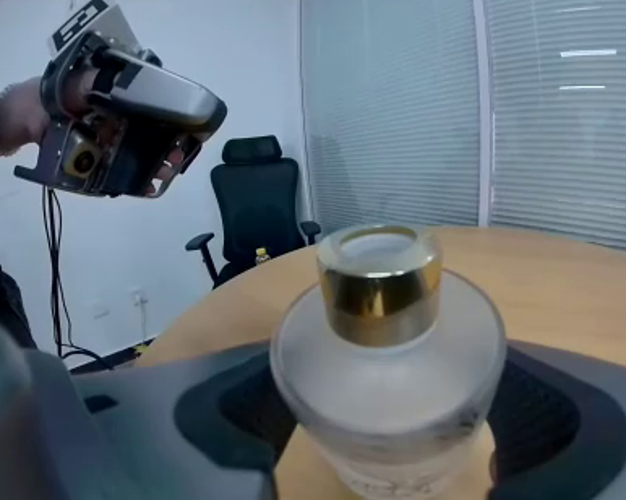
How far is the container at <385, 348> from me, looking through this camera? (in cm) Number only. 6.2
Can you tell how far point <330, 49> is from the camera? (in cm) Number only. 103.2
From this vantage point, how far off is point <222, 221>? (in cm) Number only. 148.5
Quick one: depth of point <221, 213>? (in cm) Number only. 148.0
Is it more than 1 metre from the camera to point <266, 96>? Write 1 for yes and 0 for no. 1
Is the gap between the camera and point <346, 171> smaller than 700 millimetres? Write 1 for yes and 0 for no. 0
